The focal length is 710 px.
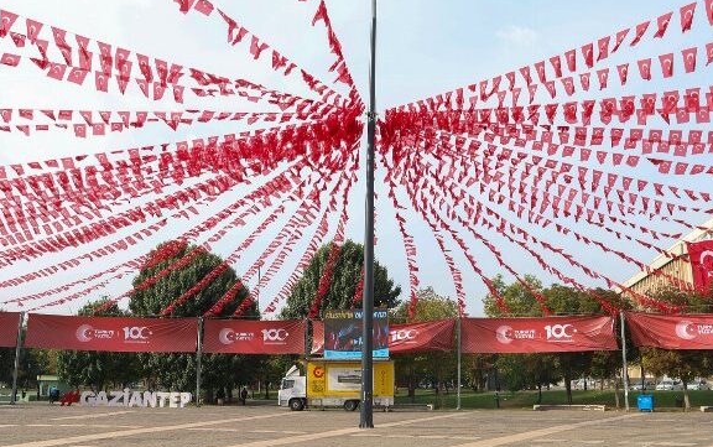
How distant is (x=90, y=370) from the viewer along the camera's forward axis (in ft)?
200

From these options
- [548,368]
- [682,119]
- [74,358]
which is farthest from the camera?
[74,358]

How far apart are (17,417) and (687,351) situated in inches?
1333

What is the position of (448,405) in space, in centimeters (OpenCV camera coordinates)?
(682, 1345, 5266)

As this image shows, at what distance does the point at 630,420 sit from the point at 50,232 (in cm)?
2170

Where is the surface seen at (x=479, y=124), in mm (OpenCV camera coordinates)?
(3033, -2439, 17559)

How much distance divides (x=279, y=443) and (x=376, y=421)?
9.16m

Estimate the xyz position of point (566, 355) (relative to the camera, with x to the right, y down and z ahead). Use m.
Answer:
(13.71, 8.66, 46.52)

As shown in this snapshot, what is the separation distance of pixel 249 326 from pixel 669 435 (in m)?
25.4

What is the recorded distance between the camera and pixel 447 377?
5981cm

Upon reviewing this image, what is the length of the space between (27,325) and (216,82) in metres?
30.2

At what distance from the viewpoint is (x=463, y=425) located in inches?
965

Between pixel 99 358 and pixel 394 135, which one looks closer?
pixel 394 135

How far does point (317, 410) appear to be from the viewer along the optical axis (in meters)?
36.7

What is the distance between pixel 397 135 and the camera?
22153 millimetres

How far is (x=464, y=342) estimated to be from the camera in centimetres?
3769

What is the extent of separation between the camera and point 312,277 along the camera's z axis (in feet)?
179

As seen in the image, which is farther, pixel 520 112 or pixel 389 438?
pixel 389 438

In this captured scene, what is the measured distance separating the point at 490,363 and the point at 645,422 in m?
34.5

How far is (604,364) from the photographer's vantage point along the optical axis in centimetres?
4497

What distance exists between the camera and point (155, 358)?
166 feet

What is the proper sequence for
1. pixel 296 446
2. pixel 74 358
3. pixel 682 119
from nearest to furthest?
pixel 682 119, pixel 296 446, pixel 74 358

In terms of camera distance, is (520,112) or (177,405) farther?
(177,405)
